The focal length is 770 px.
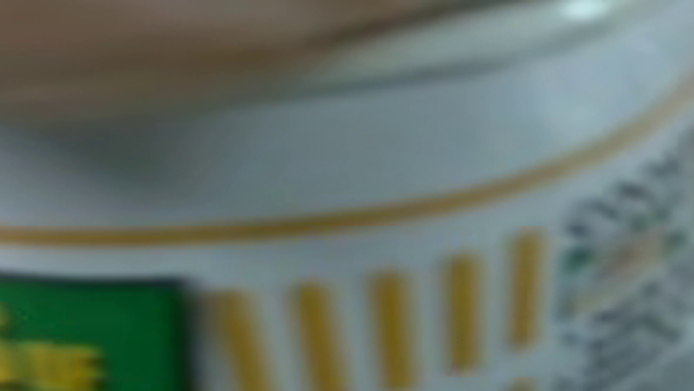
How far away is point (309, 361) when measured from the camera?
0.134m

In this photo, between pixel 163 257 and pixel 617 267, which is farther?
pixel 617 267

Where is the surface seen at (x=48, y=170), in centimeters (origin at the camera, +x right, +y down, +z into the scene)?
(-4.2, -0.4, 11.7)

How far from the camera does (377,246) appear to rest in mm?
134

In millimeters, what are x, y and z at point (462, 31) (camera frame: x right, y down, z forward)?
(20, -28, 129)

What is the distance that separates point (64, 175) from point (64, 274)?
0.015 m

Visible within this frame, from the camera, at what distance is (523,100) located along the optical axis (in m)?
0.135

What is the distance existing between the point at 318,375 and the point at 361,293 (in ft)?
0.052

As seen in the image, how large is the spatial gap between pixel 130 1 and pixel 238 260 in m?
0.043

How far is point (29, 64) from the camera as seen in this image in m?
0.113

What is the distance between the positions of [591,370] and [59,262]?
0.101 m

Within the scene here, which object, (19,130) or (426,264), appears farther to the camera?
(426,264)

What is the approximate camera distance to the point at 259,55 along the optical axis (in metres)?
0.122

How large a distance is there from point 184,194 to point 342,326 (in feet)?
0.116

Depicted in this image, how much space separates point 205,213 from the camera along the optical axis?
0.408ft

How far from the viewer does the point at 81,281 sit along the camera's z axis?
0.121 metres

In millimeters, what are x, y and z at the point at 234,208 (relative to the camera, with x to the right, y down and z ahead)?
(-18, 2, 126)

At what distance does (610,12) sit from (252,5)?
6.4 centimetres

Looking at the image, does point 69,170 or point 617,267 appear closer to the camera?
point 69,170

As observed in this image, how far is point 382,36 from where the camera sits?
4.96 inches

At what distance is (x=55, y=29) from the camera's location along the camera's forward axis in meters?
0.113
